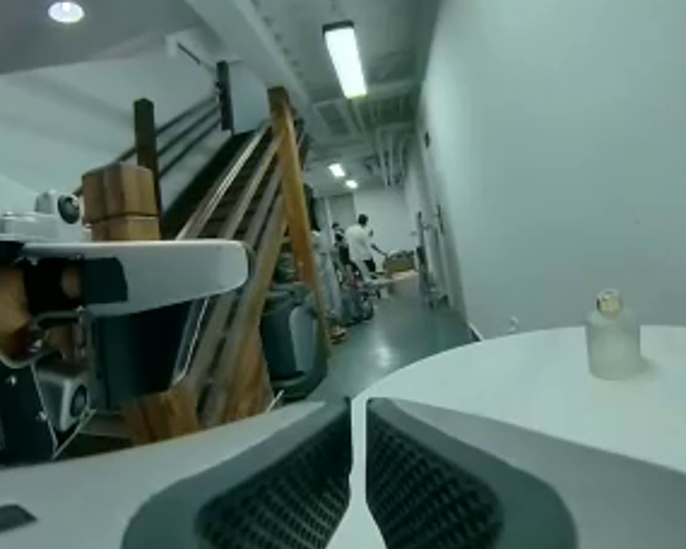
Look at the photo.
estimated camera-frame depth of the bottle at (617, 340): 0.4 metres
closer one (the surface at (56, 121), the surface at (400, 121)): the surface at (56, 121)
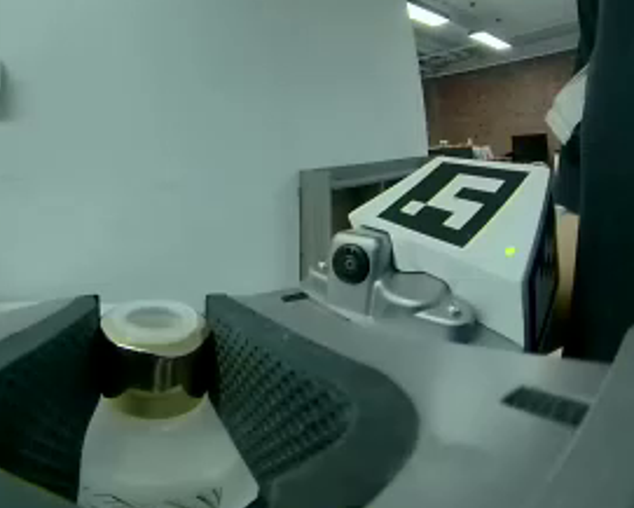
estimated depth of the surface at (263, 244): 1.3 metres
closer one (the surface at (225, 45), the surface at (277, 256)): the surface at (225, 45)
